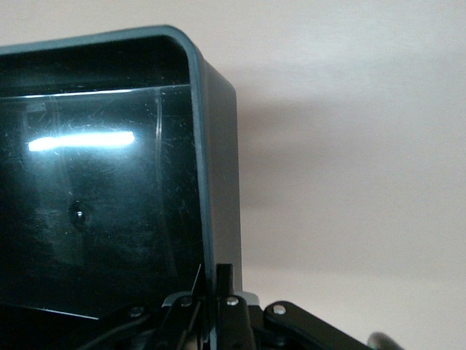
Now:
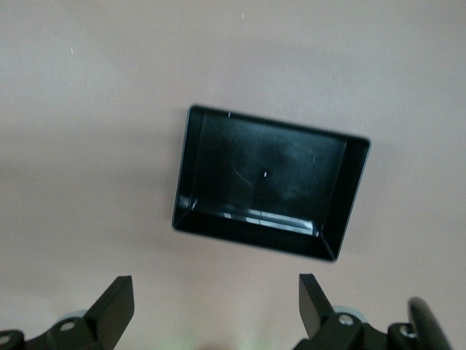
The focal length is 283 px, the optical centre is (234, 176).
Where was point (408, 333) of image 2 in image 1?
on the gripper
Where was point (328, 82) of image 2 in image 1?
[283, 25]
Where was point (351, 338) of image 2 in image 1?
on the gripper
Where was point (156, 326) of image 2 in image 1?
out of view
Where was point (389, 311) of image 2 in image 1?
out of view
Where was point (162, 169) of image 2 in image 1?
hidden
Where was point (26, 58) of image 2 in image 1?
out of view
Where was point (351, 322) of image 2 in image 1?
on the gripper
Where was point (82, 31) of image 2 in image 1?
out of view
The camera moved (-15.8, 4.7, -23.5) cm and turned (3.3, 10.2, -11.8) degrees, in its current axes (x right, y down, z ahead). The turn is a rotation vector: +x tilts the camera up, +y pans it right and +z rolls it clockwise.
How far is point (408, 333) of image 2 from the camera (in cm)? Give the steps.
In image 1: it moves with the camera, so can't triangulate
Depth ≈ 9.7 cm
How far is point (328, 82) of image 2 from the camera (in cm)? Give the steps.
In image 1: (283, 25)
Lens distortion: small
With the camera's turn undone = (283, 25) rotated by (-3.3, -10.2, 11.8) degrees = (258, 56)
Shift in x = 258 - 328 = -70 px
Pixels from centre = 258 - 234 = 24 px
Depth = (focal length × move right - pixels from centre × move ahead) / shift = (283 × (-15.8) - 24 × (-23.5)) / (-70) = (-4471.4 - (-564)) / (-70) = -3907.4 / (-70) = 55.8 cm
